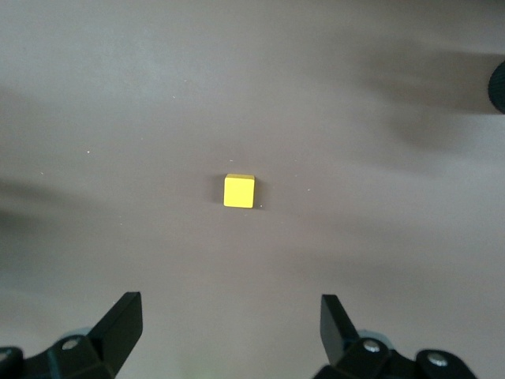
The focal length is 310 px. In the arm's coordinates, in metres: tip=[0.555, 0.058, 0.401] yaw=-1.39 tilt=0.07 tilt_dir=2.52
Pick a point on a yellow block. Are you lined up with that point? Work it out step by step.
Yellow block: pixel (239, 185)
Where the gripper would land: (257, 187)
Error right in the picture: about -0.029 m
Error up in the picture: about 0.010 m
Picture right, in the arm's axes = (cos(yaw), sin(yaw)) = (cos(-1.39), sin(-1.39)) = (0.180, -0.984)
Picture up, in the arm's axes = (-sin(yaw), cos(yaw)) = (0.984, 0.180)
Move = error right * picture right + error up * picture up = -0.029 * (0.180, -0.984) + 0.010 * (0.984, 0.180) = (0.005, 0.030) m
New position = tip + move = (0.555, 0.058) + (0.005, 0.030) = (0.560, 0.088) m
Distance to move = sqrt(0.005^2 + 0.030^2) = 0.030 m
Lined up (within 0.02 m)? 0.030 >= 0.02, so no
